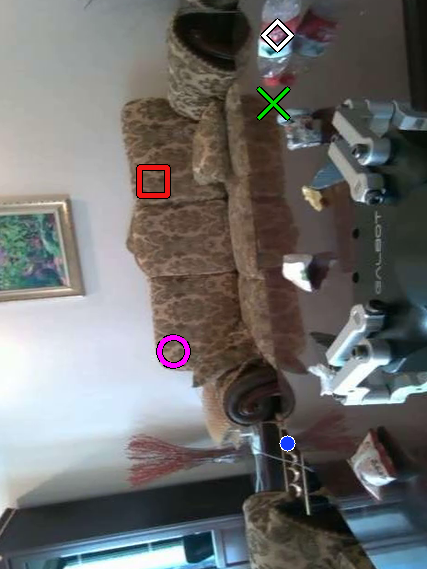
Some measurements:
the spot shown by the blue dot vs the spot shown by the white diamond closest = the spot shown by the white diamond
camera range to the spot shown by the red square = 2.18 metres
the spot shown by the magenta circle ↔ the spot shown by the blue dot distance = 0.88 metres
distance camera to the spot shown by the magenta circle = 2.34 metres
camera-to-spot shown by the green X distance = 0.89 metres
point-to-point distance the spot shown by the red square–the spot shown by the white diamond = 1.57 metres
